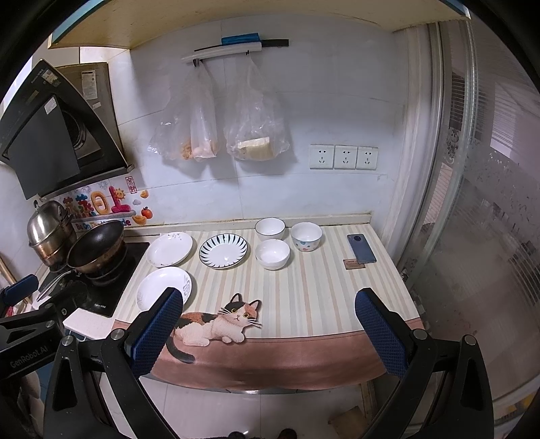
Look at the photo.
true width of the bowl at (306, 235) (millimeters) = 106
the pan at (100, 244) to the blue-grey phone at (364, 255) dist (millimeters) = 1078
